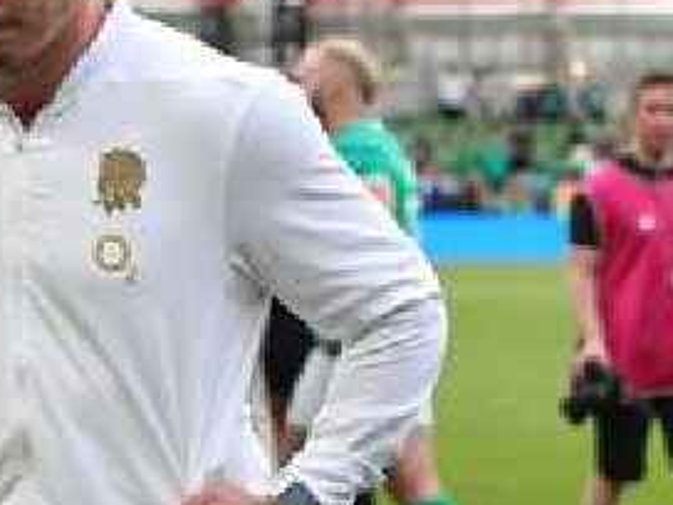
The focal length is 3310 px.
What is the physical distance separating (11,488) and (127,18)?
0.63 meters

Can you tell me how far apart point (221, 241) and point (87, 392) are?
0.26 metres

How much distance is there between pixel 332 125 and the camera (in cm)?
1088

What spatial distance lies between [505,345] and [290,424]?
1304 cm

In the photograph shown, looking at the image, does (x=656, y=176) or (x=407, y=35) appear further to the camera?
(x=407, y=35)

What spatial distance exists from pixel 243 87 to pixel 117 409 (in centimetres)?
44

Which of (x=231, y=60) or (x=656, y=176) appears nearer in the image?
(x=231, y=60)

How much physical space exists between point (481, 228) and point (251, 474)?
37.3 meters

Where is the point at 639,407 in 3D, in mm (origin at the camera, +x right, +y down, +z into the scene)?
(1026, 524, 11199)

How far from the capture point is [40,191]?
4199mm

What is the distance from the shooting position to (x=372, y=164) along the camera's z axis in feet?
35.3

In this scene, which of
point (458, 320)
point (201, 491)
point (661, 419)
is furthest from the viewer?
point (458, 320)

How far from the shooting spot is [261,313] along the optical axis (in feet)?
14.2

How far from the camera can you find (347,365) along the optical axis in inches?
170

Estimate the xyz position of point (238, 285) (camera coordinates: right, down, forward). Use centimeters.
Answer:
(-13, 4, 427)

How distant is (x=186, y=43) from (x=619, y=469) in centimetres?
705

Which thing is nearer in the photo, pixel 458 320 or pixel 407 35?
pixel 458 320

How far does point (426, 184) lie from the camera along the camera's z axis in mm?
45661

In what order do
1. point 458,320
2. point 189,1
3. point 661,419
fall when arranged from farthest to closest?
point 189,1, point 458,320, point 661,419

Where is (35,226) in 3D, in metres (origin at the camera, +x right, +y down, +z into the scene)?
(-0.38, -0.03, 4.20)

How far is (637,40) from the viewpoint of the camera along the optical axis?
2094 inches

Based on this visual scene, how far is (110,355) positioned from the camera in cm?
416

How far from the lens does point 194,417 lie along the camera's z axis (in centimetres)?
420
